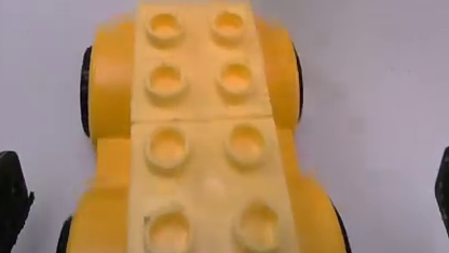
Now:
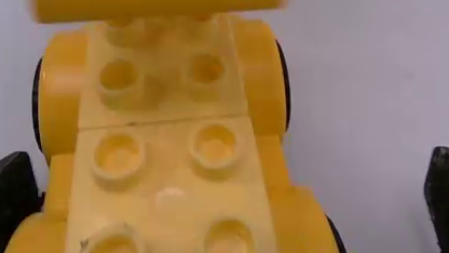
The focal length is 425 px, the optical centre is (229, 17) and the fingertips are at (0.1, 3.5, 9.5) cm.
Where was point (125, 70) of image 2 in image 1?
[169, 73]
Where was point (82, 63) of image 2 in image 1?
[130, 62]
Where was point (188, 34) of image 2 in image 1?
[221, 41]
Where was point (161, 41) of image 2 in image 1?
[199, 48]
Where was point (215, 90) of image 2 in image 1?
[245, 94]
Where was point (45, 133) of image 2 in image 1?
[93, 119]
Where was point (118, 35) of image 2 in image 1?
[161, 40]
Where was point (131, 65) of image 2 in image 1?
[173, 68]
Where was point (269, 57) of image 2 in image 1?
[287, 60]
